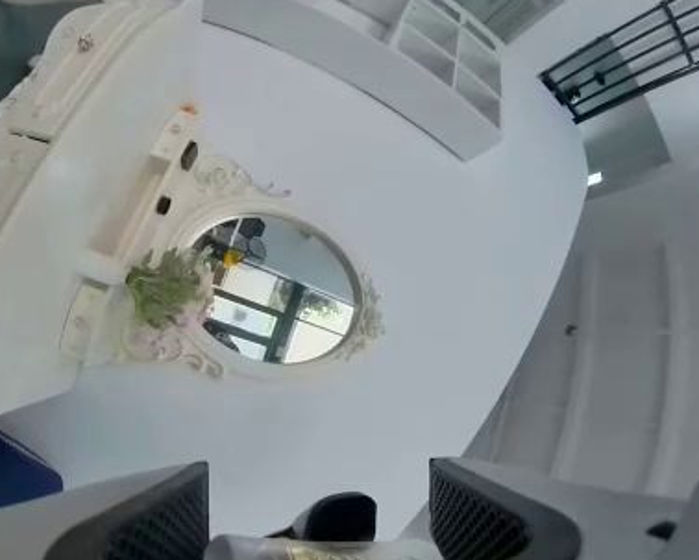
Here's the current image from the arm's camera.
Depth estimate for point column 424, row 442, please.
about 95.4cm
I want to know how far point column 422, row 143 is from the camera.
about 126.5cm
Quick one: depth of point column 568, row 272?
about 406.5cm
